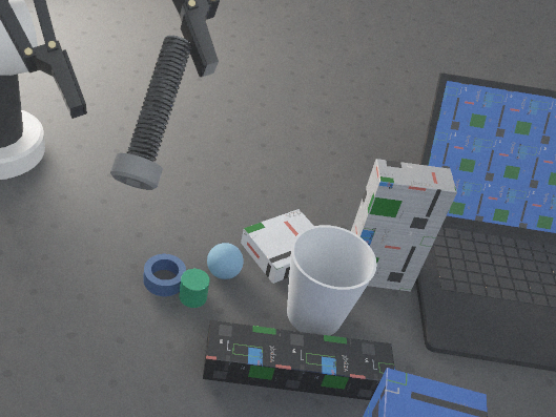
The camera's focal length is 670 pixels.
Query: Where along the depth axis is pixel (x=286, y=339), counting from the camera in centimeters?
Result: 70.6
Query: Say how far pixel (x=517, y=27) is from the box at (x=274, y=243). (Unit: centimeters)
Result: 90.2
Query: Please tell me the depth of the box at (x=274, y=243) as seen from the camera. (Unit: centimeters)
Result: 82.0
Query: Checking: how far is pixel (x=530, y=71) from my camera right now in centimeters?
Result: 130.6
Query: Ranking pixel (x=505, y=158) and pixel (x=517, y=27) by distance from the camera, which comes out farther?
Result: pixel (x=517, y=27)
